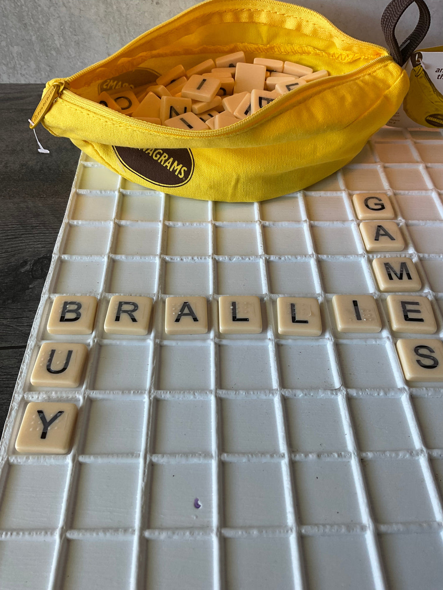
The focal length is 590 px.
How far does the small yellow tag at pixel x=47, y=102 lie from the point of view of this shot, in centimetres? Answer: I'd say 32.9cm.
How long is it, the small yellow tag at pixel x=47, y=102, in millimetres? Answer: 32mm end to end.
